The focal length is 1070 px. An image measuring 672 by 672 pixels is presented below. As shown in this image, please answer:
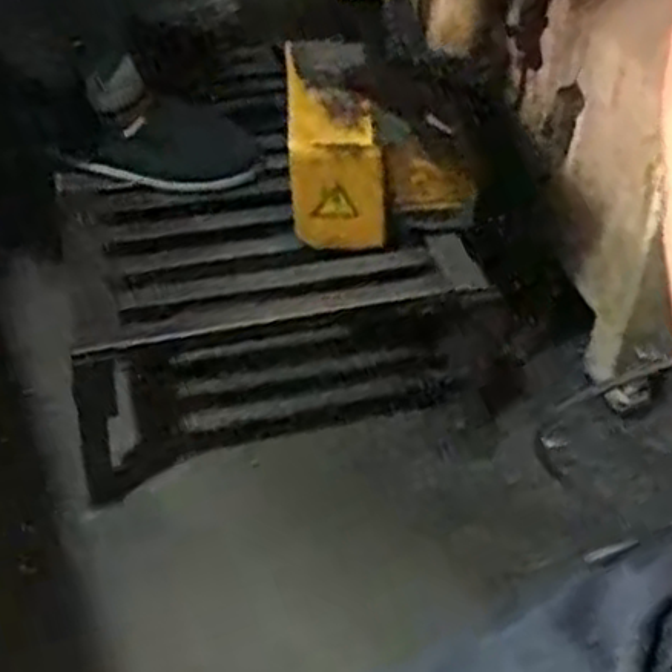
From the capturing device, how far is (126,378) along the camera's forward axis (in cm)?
125.4

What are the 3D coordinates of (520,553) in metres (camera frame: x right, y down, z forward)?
(0.235, 0.275, 1.357)

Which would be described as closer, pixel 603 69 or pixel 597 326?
pixel 603 69

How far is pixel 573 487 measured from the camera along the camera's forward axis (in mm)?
1360

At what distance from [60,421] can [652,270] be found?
2.297 feet

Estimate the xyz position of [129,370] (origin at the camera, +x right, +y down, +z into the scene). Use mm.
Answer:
(-236, 39, 1255)

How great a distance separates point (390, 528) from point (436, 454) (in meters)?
0.110

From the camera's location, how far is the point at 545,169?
54.99 inches

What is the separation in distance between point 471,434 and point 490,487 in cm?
7.1

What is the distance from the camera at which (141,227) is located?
1249 millimetres

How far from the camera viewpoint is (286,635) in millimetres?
1356

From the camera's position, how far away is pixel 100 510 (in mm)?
1278

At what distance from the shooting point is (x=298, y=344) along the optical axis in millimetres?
1364

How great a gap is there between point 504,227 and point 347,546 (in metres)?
0.461

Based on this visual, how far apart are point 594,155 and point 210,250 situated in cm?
47.1

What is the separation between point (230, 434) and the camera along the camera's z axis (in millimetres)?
1362

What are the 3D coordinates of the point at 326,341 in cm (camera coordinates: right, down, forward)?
(-1.2, 0.7, 138.7)

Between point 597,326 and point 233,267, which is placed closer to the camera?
point 233,267

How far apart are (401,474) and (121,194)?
49.7 cm

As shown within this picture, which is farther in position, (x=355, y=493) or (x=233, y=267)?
(x=355, y=493)

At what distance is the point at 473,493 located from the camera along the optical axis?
137.8 centimetres
